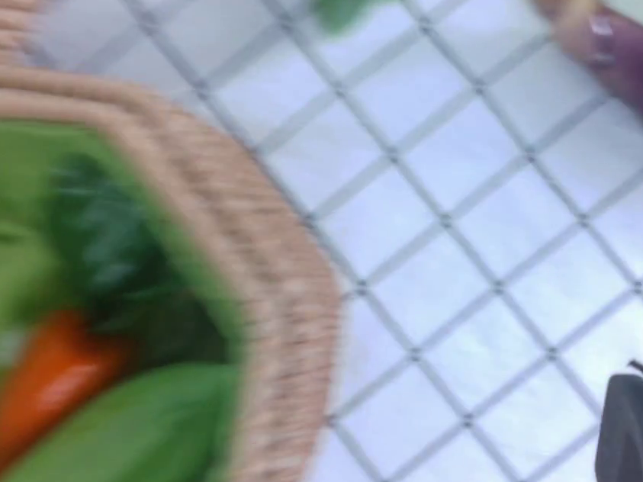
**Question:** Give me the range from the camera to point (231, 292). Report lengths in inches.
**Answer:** 7.2 inches.

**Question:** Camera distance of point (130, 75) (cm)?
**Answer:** 31.8 centimeters.

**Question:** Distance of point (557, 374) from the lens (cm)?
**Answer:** 29.6 centimeters.

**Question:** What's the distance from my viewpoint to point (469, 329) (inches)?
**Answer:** 11.8 inches.

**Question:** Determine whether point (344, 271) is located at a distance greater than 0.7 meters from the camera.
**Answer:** Nope.

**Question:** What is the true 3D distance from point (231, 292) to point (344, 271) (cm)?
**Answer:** 12.8 centimeters.

